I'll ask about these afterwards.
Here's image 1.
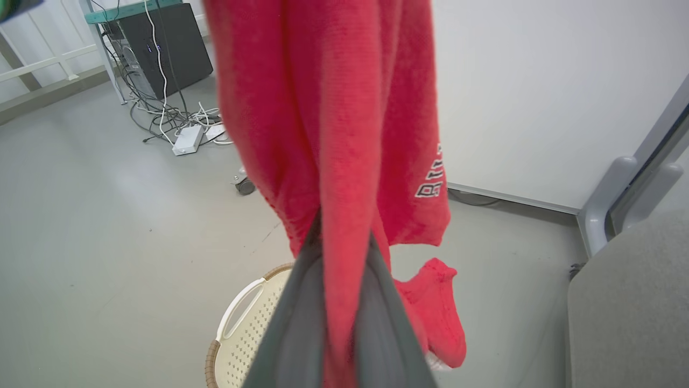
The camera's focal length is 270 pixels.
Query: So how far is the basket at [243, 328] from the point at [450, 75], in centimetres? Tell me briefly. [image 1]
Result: Estimated: 64.0 centimetres.
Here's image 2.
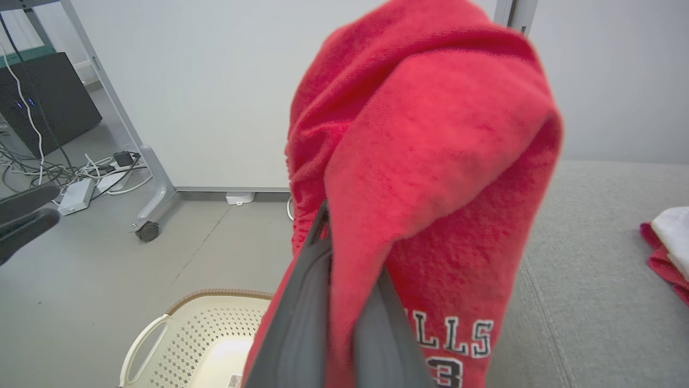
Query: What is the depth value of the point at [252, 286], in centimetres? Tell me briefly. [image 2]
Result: I'd say 66.6 centimetres.
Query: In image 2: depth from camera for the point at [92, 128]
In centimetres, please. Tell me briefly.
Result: The depth is 174.5 centimetres.
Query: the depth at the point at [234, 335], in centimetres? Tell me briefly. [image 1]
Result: The point at [234, 335] sits about 42.3 centimetres away.
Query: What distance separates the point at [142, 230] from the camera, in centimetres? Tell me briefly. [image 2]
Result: Around 79.4 centimetres.
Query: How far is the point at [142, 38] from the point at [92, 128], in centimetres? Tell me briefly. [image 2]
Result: My estimate is 167.2 centimetres.
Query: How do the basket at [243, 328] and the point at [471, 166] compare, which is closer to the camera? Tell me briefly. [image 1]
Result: The basket at [243, 328], it seems.
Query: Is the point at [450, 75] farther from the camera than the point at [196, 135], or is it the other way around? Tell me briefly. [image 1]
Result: The point at [196, 135] lies farther out.
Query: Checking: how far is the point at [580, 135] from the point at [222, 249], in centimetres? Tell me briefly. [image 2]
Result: Somewhere around 101.6 centimetres.
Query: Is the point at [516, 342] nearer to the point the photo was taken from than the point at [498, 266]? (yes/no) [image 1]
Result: Yes.
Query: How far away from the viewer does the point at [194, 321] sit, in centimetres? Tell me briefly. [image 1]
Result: 57.8 centimetres or so.
